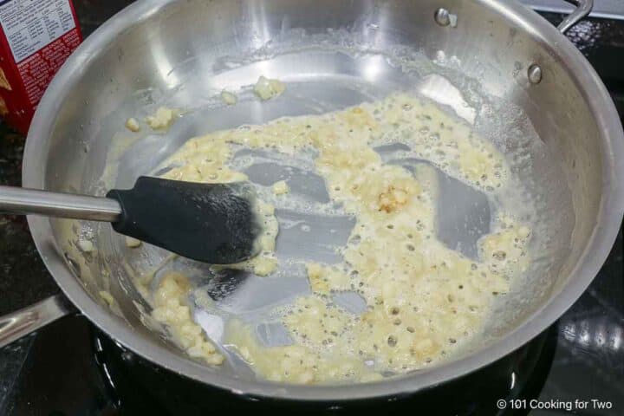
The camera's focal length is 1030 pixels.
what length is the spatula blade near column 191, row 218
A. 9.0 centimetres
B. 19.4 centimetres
A

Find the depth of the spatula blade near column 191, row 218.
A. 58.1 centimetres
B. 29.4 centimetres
A

